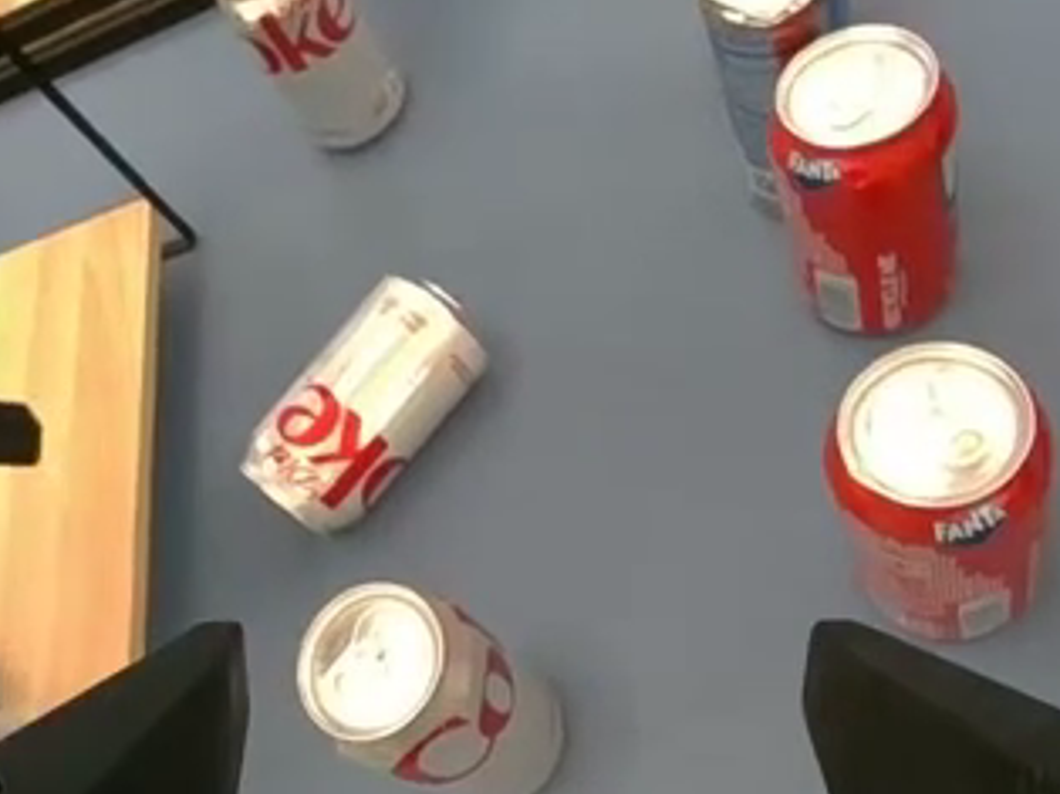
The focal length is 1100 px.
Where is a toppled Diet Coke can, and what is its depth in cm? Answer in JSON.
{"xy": [373, 397], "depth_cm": 48.9}
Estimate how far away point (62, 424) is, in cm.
58.6
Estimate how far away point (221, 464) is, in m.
0.58
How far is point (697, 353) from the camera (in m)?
0.49
